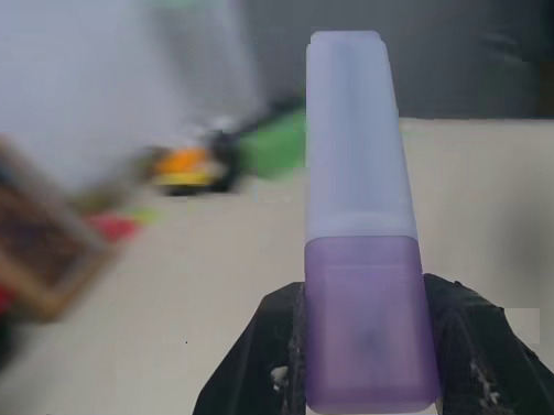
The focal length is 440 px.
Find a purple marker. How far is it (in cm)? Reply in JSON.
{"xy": [370, 360], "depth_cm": 8.5}
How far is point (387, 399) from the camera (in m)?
0.083
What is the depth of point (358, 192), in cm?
10.9
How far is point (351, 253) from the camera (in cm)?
9.8
